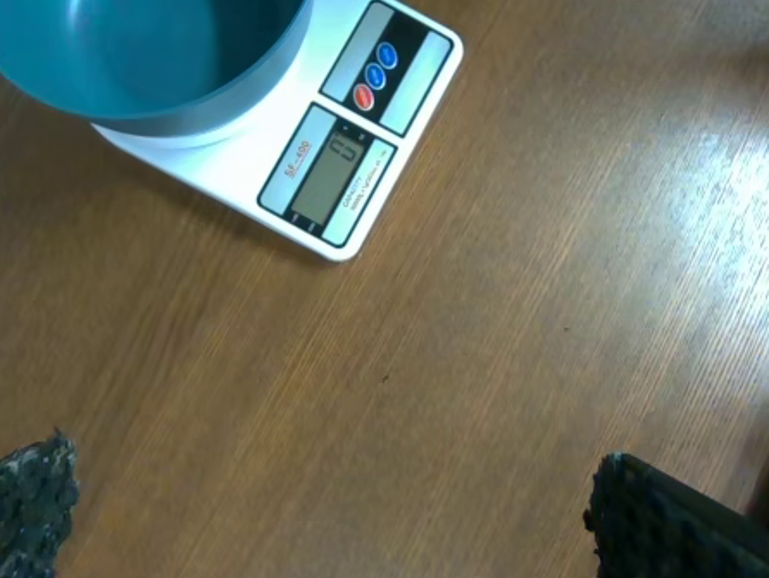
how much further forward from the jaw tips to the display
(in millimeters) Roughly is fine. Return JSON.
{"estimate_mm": 244}
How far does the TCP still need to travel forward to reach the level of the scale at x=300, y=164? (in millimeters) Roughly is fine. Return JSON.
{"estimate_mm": 241}
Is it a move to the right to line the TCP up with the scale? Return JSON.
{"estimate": false}
